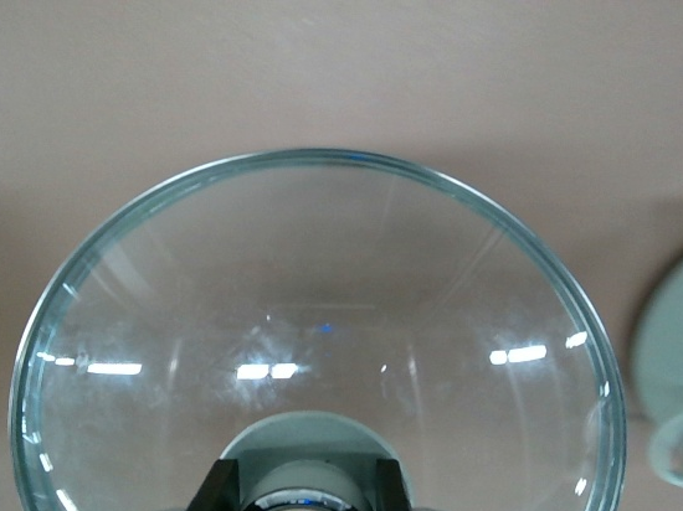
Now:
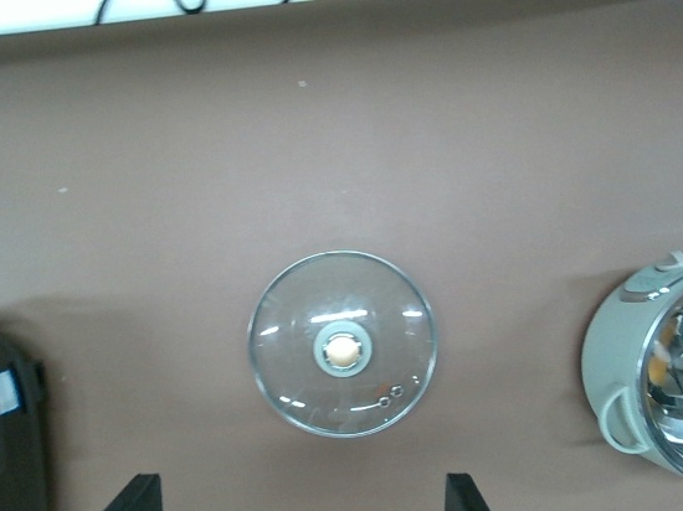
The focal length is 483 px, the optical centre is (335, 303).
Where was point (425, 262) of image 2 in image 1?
[435, 157]
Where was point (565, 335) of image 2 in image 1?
[628, 283]
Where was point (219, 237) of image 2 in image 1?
[101, 93]
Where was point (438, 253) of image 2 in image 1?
[459, 144]
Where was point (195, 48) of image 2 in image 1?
out of view
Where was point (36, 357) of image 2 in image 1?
out of view
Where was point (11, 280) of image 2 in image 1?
out of view
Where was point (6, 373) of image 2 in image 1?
out of view
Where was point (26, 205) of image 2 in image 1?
out of view
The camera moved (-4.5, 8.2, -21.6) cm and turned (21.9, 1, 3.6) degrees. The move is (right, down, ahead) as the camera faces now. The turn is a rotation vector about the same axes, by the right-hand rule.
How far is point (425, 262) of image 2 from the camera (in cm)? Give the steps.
Match in image 1: (435, 157)
Lens distortion: small
Without the rotation = (435, 157) rotated by (-21.9, -1, -3.6) degrees = (419, 341)
Shift in y = 341 - 262 = 79 px
Pixels from centre = 341 - 303 = 38 px
Depth = (focal length × move down - pixels from centre × move ahead) / shift = (483 × 8.2 - 38 × (-21.6)) / 79 = (3960.6 - (-820.8)) / 79 = 4781.4 / 79 = 60.5 cm
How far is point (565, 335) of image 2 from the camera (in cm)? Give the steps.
Match in image 1: (628, 283)
Lens distortion: small
Without the rotation = (628, 283) rotated by (-21.9, -1, -3.6) degrees = (635, 454)
Shift in y = 454 - 335 = 119 px
Pixels from centre = 454 - 303 = 151 px
Depth = (focal length × move down - pixels from centre × move ahead) / shift = (483 × 8.2 - 151 × (-21.6)) / 119 = (3960.6 - (-3261.6)) / 119 = 7222.2 / 119 = 60.7 cm
